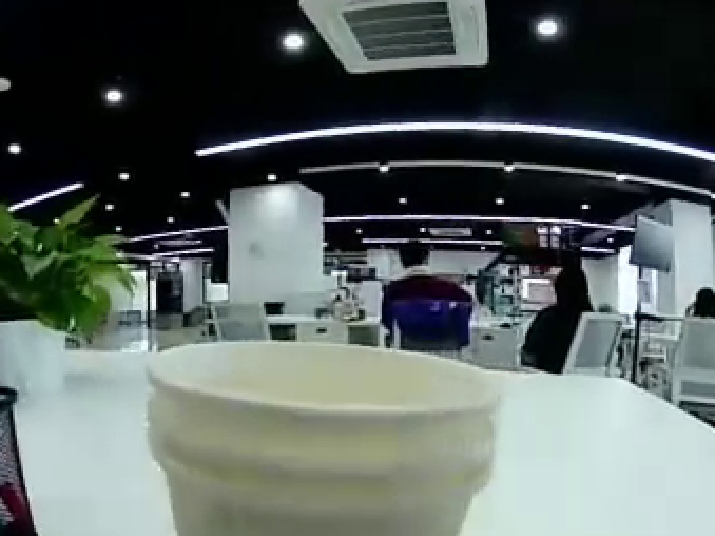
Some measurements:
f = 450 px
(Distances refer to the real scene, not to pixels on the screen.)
Query: Estimate the distance that separates the spot at pixel (454, 332) and the spot at pixel (228, 522).
Result: 2480 mm.
Query: what is distance of the spot at pixel (241, 142) to the camera
Result: 4298 mm.
Query: i need the depth for the spot at pixel (465, 385)
Result: 93 mm.
Query: Camera-wise, the spot at pixel (125, 524) or the spot at pixel (228, 522), which is closer?
Result: The spot at pixel (228, 522).
Query: Does the camera see the spot at pixel (450, 471) from a shorter distance than the spot at pixel (454, 332)? Return a boolean.
Result: True
Query: Report the depth value at the spot at pixel (117, 513).
Result: 241 mm.
